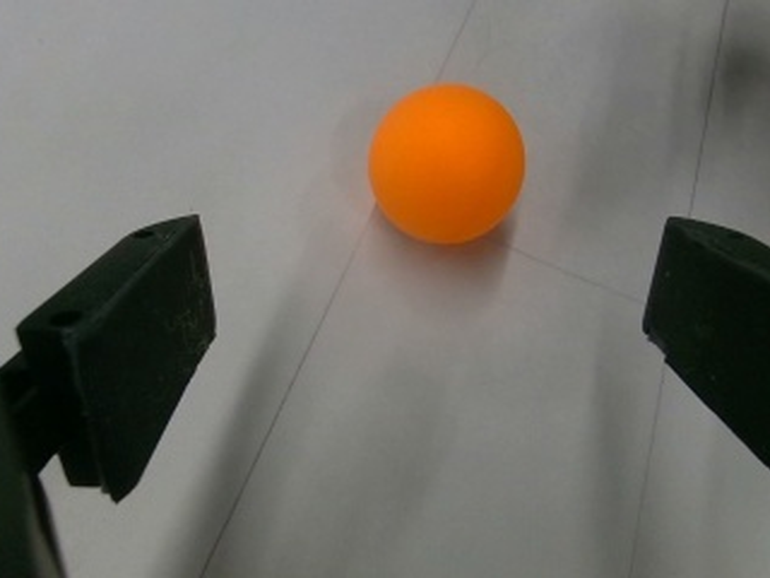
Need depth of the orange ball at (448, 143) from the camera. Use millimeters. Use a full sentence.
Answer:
The orange ball at (448, 143) appears at a camera distance of 119 millimeters.
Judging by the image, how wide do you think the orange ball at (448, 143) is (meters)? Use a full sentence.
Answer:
The width of the orange ball at (448, 143) is 0.038 meters.
